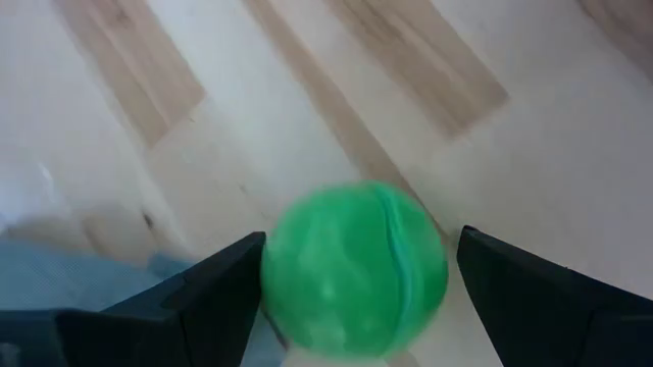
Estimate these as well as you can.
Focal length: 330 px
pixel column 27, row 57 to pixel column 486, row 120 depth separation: 2.5 inches
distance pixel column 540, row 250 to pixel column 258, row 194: 4.1 inches
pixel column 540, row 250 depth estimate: 4.3 inches
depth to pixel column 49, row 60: 6.8 inches
